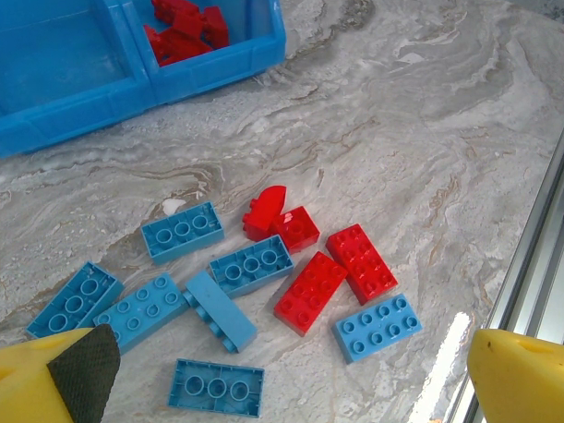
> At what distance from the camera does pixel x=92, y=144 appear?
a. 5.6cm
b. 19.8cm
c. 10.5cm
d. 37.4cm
d.
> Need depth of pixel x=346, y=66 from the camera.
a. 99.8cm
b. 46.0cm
b.
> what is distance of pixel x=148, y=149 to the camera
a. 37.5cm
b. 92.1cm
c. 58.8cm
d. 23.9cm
a.
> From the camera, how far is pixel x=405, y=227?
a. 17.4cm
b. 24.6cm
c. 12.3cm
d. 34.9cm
d.
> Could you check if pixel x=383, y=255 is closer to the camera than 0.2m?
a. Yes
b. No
b.
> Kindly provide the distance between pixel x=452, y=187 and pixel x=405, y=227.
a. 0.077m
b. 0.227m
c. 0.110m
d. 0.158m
a.
